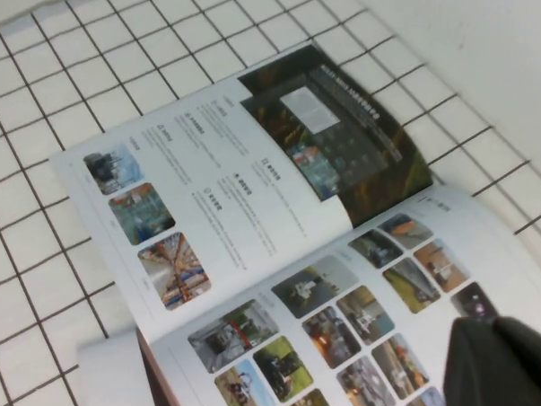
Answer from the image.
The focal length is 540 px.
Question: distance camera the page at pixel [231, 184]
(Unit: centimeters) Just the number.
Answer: 49.2

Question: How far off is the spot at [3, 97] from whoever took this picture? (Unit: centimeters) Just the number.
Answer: 54.4

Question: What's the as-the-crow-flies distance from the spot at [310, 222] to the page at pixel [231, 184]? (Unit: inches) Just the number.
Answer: 3.2

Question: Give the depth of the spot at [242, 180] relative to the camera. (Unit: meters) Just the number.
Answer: 0.495

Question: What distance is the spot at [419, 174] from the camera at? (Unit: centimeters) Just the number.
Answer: 51.2

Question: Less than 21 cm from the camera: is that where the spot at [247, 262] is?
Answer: No.

